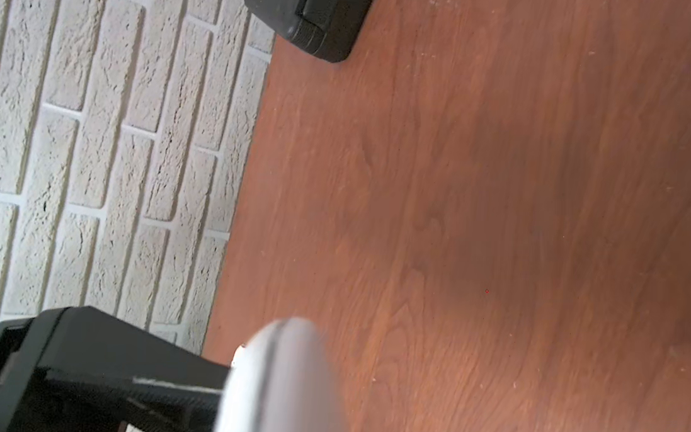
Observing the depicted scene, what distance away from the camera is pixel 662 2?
0.599 ft

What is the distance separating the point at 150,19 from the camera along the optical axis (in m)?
0.556

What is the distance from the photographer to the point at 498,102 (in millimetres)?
239

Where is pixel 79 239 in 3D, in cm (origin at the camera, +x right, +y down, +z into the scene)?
(-35.5, 3.0, 54.8)

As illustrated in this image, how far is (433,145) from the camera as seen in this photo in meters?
0.273

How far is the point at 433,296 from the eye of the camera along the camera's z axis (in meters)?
0.250

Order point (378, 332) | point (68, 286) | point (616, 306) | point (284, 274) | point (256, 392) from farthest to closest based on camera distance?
1. point (68, 286)
2. point (284, 274)
3. point (378, 332)
4. point (616, 306)
5. point (256, 392)

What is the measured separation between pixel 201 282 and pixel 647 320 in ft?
1.935

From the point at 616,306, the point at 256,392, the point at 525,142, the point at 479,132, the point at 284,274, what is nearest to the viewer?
the point at 256,392

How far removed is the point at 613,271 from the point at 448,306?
85 millimetres

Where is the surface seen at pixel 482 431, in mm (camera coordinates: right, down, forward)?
(67, 99, 208)

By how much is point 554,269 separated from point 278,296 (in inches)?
10.54

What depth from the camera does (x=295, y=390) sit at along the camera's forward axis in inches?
2.94

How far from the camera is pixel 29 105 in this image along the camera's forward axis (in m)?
0.498

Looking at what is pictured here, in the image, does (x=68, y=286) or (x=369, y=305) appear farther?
(x=68, y=286)

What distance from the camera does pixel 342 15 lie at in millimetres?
360

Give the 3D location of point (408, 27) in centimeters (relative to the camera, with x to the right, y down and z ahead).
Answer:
(4.5, -12.8, 31.7)

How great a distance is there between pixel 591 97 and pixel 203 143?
52.7 cm

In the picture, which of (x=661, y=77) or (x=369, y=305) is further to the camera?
(x=369, y=305)

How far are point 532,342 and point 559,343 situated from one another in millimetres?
12

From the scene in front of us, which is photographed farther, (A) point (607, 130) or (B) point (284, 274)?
(B) point (284, 274)

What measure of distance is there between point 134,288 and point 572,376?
1.889ft

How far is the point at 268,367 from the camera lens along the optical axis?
7.6 centimetres
